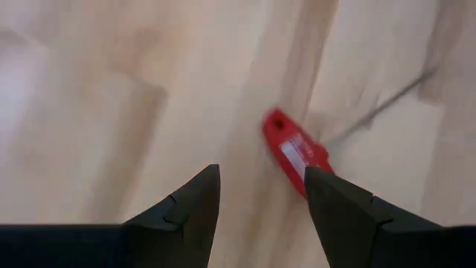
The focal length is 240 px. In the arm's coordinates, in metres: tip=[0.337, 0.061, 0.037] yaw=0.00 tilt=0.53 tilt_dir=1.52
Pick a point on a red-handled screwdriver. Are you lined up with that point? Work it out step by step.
Red-handled screwdriver: pixel (295, 152)
Where the gripper would land: (257, 175)
Offset right in the image ≈ 0.021 m
Offset up in the image ≈ 0.013 m
Image right, in the arm's axes = (cos(yaw), sin(yaw)) = (cos(0.00), sin(0.00)) = (1.000, 0.000)
Image up, in the arm's axes = (-sin(yaw), cos(yaw)) = (0.000, 1.000)
Move = offset right * image right + offset up * image up = 0.021 * (1.000, 0.000) + 0.013 * (0.000, 1.000) = (0.021, 0.013) m
Goal = tip + move = (0.337, 0.061) + (0.021, 0.013) = (0.358, 0.074) m
Distance to move = sqrt(0.021^2 + 0.013^2) = 0.025 m
Lined up (within 0.02 m)? 0.025 >= 0.02, so no
